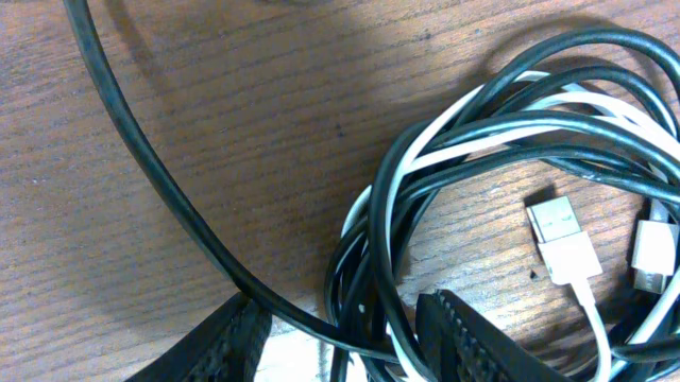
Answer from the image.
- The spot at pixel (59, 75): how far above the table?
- 0.0 cm
